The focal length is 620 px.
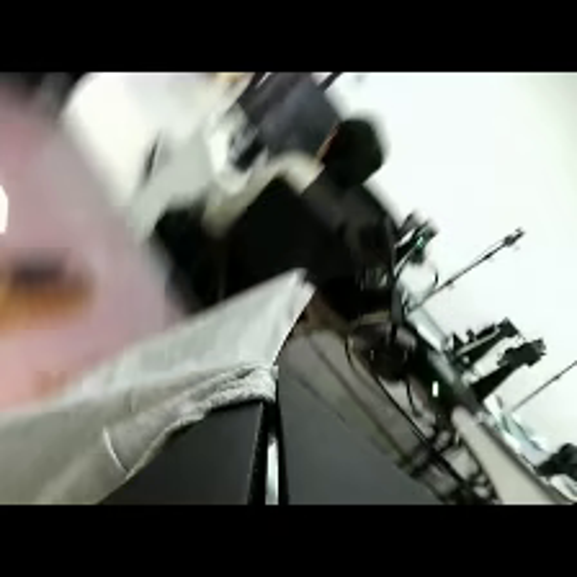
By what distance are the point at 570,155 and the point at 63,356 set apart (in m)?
4.005

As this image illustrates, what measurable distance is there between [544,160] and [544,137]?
0.149 metres

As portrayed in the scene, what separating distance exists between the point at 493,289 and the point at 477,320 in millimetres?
237

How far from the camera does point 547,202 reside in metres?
4.106

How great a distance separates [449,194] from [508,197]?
0.385 metres

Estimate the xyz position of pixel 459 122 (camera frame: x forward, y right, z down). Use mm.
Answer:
(4124, 1274, -1173)

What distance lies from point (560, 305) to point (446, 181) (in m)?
1.130

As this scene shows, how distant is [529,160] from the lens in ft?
13.371

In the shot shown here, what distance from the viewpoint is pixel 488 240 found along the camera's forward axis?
4.207m

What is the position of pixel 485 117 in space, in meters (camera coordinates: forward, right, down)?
(4.091, 1.434, -1.198)

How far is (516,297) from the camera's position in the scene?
4.218 meters

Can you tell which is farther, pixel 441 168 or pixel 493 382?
pixel 441 168

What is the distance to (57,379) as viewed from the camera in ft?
2.698

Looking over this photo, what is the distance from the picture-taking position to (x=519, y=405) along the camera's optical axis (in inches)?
168.63

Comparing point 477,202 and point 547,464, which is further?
point 477,202

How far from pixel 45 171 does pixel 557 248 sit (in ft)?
12.349

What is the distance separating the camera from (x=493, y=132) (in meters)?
4.096

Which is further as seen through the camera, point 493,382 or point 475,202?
point 475,202

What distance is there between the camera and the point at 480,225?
13.790ft

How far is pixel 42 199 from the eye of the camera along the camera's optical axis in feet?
3.669

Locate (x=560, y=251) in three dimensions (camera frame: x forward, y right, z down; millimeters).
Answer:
(4127, 1946, -313)
